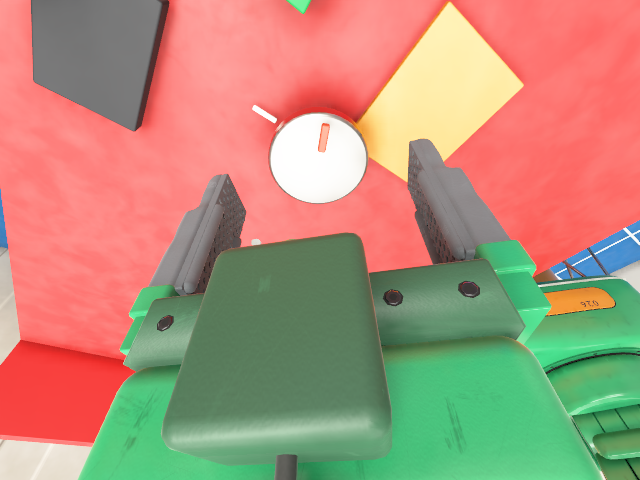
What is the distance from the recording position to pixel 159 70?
0.280 meters

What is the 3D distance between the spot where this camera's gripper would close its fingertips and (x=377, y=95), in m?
0.193

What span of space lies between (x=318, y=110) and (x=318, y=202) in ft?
0.346

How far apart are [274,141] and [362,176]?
103mm

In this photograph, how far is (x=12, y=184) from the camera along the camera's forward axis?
36.7cm

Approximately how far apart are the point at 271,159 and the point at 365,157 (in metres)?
0.101

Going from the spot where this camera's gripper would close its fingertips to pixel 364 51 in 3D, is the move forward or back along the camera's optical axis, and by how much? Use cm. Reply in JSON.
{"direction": "forward", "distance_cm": 11.7}

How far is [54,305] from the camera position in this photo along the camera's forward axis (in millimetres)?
560

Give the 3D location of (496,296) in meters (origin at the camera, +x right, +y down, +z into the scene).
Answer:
(0.040, 0.013, 0.064)

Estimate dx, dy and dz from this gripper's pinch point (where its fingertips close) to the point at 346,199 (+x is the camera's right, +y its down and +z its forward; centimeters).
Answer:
(3.7, -2.4, 23.8)

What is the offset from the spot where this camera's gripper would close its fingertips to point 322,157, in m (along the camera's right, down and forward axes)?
(0.003, -0.055, 0.145)

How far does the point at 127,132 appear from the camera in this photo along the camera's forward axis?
0.322 meters

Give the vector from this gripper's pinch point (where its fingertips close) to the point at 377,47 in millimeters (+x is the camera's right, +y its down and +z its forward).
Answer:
(55, -152, 115)

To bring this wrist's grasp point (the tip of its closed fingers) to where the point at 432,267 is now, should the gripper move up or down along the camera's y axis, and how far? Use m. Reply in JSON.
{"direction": "down", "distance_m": 0.040}

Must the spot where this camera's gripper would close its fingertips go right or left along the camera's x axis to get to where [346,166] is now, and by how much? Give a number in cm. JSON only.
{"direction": "right", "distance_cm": 2.9}

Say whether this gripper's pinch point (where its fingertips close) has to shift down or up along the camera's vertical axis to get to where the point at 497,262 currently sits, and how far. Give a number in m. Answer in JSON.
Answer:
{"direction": "down", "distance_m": 0.040}

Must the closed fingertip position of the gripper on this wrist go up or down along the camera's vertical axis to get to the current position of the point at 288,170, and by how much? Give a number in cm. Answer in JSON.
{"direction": "up", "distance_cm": 4.4}

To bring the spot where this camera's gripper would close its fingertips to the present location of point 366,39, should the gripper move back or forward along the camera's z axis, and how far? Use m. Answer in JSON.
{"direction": "forward", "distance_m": 0.110}

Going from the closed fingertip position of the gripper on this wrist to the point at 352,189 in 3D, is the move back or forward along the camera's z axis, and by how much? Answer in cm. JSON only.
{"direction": "forward", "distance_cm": 17.4}

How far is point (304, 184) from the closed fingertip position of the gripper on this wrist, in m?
0.171
